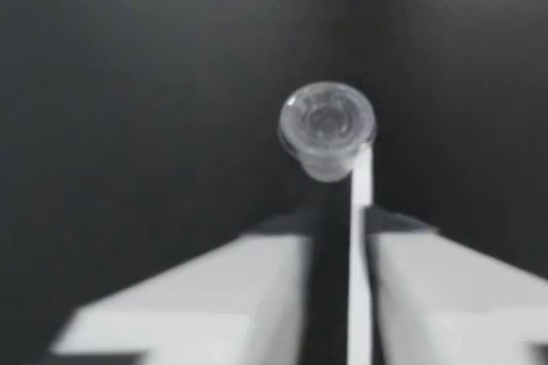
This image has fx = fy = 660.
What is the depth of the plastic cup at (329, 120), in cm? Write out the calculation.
True size ≈ 4.1 cm
Endpoints: (300, 161), (353, 87)
Size in the image = √((353 - 300)² + (161 - 87)²) = 91 px
Distance from the camera = focal length · true size / size in the image = 660 · 4.1 / 91 = 29.7 cm
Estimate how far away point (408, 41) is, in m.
0.366
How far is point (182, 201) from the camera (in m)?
0.309
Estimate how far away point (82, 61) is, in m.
0.357
